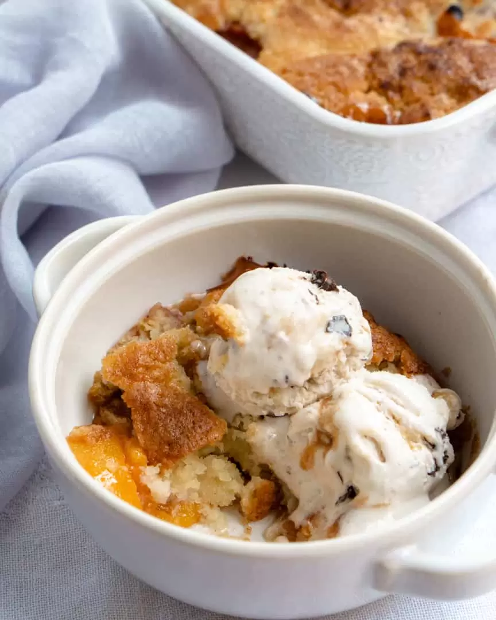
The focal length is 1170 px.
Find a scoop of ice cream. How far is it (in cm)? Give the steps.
Pixel: (359, 451)
Endpoints: (279, 477), (454, 414)
Size in the image = √((454 - 279)² + (477 - 414)²) = 186 px
Actual size ≈ 5.2 cm
Depth = focal length · actual size / size in the image = 1170 · 5.2 / 186 = 32.7 cm
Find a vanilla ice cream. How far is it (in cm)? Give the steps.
Pixel: (326, 403)
Endpoints: (231, 285), (411, 510)
Size in the image = √((411 - 231)² + (510 - 285)²) = 288 px
Actual size ≈ 8.1 cm
Depth = focal length · actual size / size in the image = 1170 · 8.1 / 288 = 32.9 cm
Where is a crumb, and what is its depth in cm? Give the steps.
Pixel: (162, 400)
Endpoints: (126, 345), (194, 450)
Size in the image = √((194 - 126)² + (450 - 345)²) = 125 px
Actual size ≈ 3.7 cm
Depth = focal length · actual size / size in the image = 1170 · 3.7 / 125 = 34.6 cm
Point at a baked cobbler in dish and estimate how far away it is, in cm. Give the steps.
Pixel: (269, 412)
Endpoints: (89, 400), (471, 427)
Size in the image = √((471 - 89)² + (427 - 400)²) = 383 px
Actual size ≈ 11.0 cm
Depth = focal length · actual size / size in the image = 1170 · 11.0 / 383 = 33.6 cm
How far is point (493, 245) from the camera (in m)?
0.48
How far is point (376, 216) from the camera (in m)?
0.37
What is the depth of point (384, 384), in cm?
33.8
